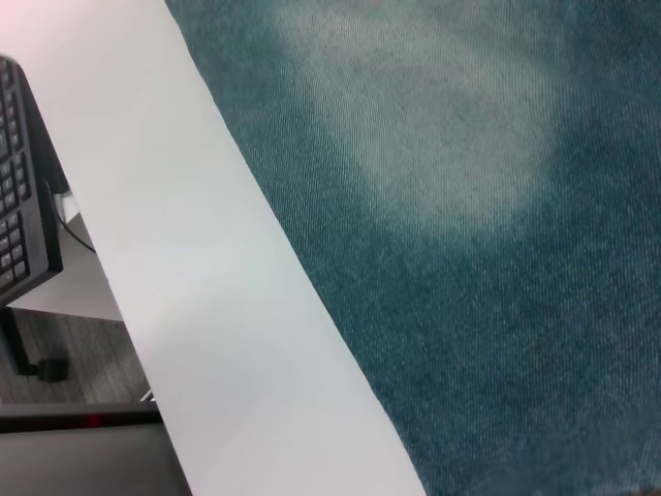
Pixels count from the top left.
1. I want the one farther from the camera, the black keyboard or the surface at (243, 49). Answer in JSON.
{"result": "black keyboard"}
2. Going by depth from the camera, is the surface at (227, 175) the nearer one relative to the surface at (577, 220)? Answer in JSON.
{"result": false}
